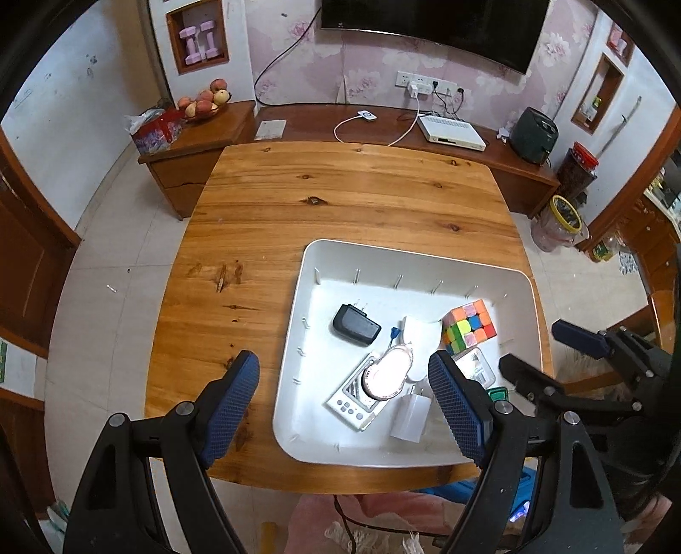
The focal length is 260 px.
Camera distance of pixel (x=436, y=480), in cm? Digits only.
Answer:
25.1
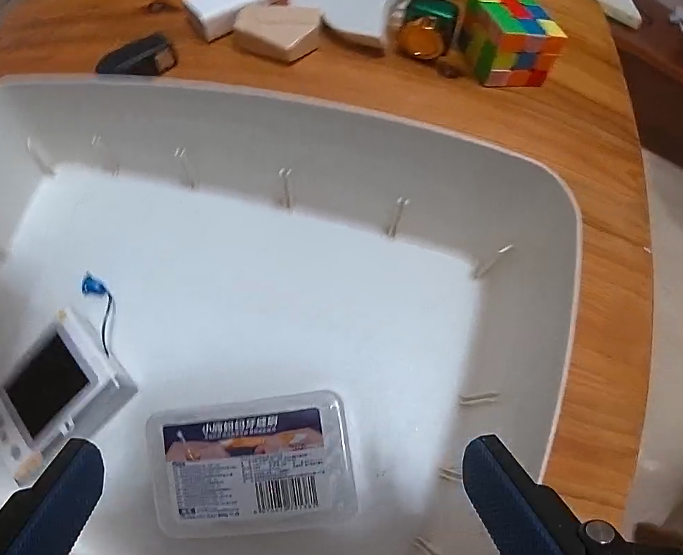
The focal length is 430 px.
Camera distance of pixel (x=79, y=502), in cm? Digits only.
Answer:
7.4
